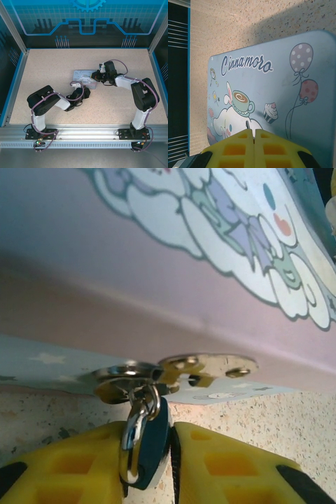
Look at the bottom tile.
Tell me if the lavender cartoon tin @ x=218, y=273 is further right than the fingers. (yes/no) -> Yes
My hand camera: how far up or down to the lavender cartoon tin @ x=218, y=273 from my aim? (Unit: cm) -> Up 6.2 cm
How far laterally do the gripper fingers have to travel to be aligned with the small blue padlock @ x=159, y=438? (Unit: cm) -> Right 0.2 cm
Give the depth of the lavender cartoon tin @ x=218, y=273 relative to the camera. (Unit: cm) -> 4.1 cm
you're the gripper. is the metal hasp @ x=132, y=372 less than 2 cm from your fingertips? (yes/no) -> No
